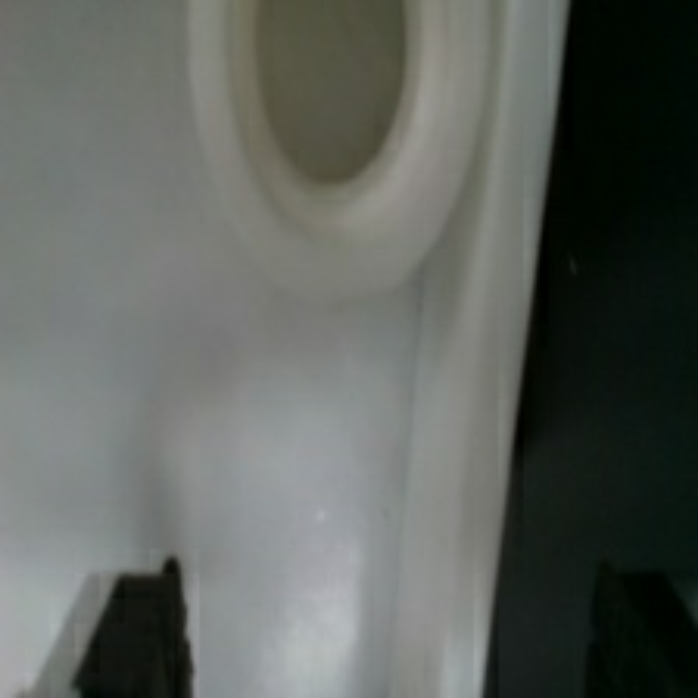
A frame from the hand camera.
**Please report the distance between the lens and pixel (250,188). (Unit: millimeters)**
89

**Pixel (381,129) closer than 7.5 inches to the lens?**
yes

